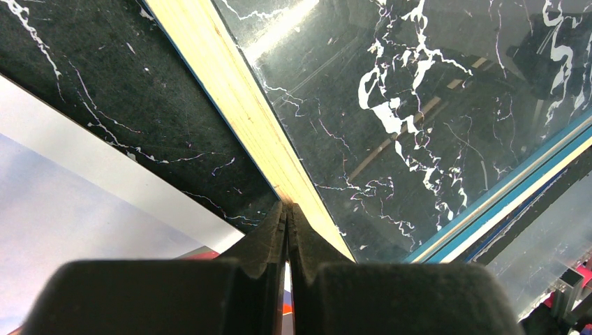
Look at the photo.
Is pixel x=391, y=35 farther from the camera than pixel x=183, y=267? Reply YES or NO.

YES

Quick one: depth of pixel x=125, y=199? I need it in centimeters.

That's 12.6 centimeters.

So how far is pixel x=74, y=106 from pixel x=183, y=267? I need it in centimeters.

Roughly 10.3 centimeters in a straight line.

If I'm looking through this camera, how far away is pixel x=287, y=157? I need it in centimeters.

Its depth is about 13.7 centimeters.

